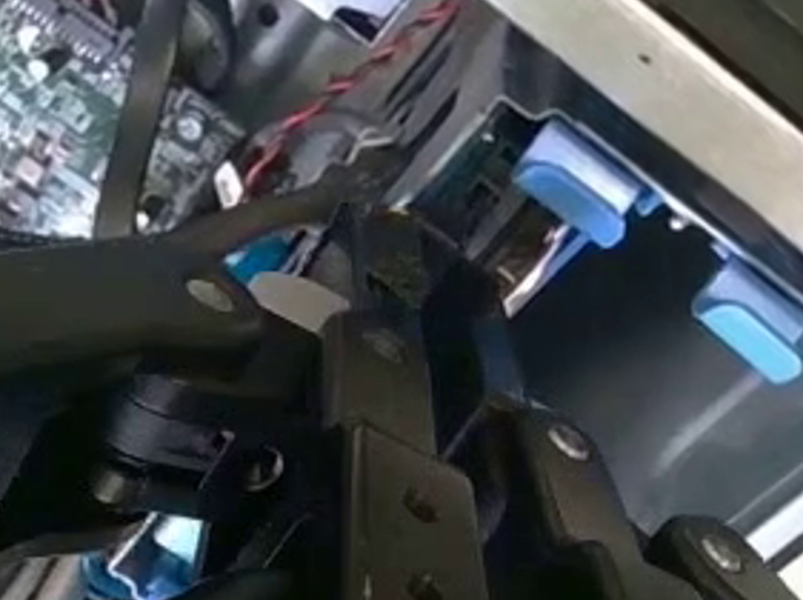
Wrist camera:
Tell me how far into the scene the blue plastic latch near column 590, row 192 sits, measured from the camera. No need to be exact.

15 cm.

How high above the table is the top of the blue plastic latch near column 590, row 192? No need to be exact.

It reaches 16 cm.

